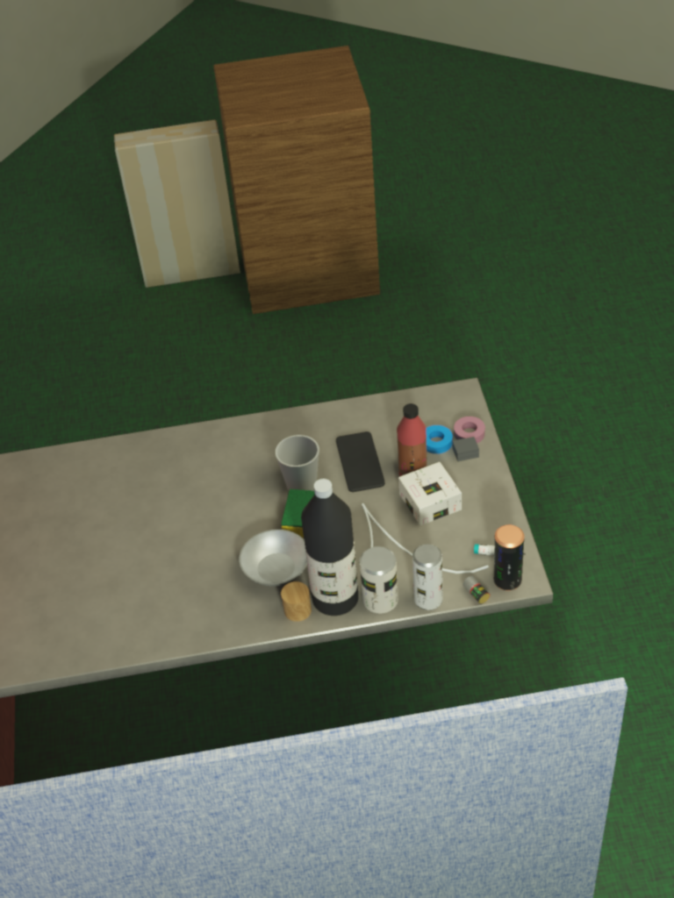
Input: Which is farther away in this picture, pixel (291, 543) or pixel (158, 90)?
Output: Pixel (158, 90).
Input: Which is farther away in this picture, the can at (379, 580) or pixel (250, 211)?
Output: Pixel (250, 211).
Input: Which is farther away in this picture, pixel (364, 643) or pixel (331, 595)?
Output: Pixel (364, 643).
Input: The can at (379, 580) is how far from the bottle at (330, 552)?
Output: roughly 0.12 meters
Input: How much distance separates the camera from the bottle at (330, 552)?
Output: Looks like 2.28 meters.
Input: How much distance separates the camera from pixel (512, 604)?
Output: Around 2.42 meters.
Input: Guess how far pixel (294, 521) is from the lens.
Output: The depth is 2.53 meters.
